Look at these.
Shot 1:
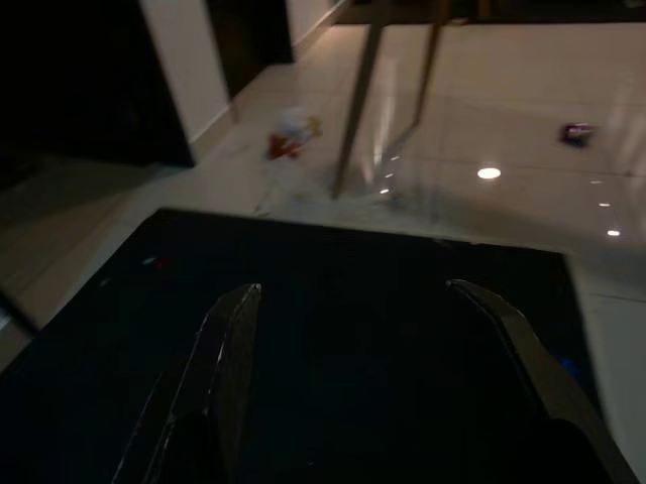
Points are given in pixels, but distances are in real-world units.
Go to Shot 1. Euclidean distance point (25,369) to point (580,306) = 47.6 in
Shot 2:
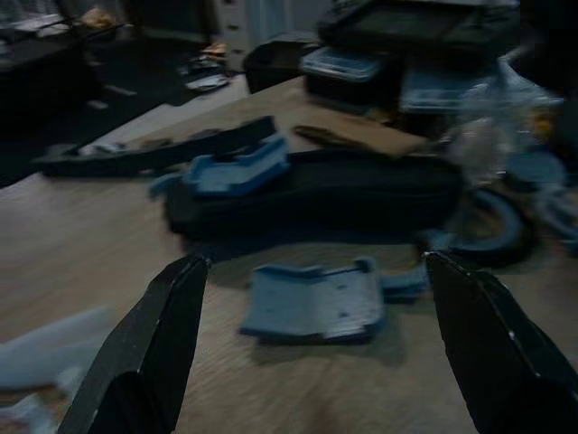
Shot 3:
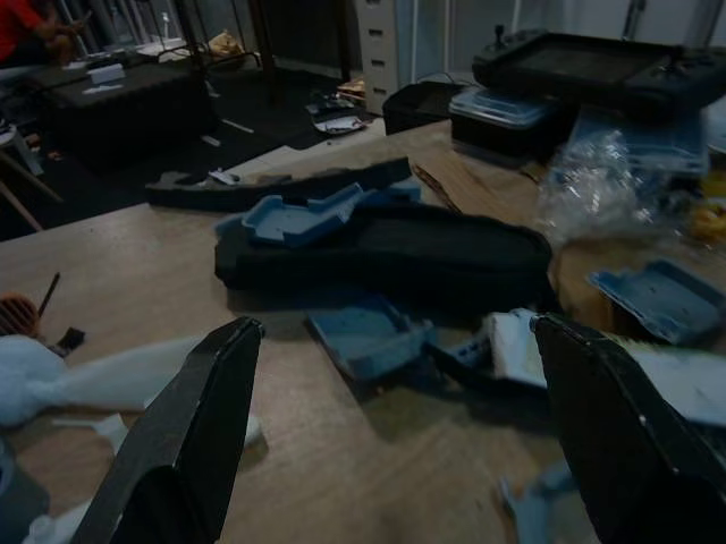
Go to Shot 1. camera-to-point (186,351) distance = 3.3 in
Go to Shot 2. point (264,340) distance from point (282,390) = 1.3 in
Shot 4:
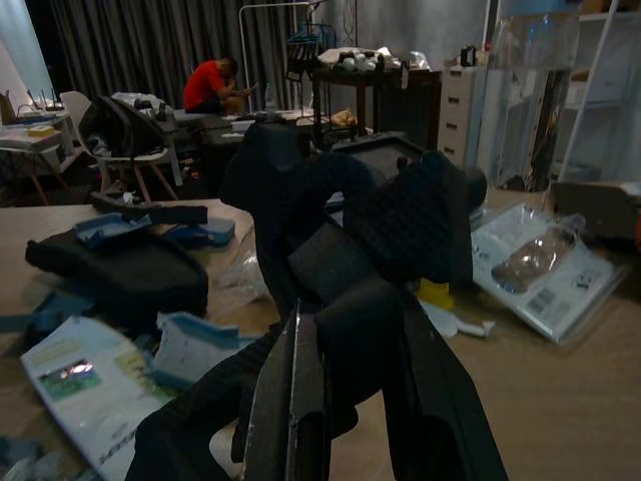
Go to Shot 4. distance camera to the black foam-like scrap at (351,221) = 4.0 in
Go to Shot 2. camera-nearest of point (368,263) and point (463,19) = point (368,263)
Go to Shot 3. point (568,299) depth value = 11.2 in
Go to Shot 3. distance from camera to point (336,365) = 10.6 in
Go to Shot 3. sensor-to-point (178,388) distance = 3.0 in
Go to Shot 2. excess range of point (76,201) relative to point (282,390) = 5.9 in
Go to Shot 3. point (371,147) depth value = 20.0 in
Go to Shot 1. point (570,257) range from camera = 39.6 in
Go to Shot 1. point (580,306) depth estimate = 35.5 in
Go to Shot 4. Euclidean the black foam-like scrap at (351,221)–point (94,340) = 9.4 in
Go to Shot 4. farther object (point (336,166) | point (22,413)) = point (22,413)
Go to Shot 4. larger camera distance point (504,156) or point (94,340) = point (504,156)
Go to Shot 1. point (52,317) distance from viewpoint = 38.8 in
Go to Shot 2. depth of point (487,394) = 3.0 in
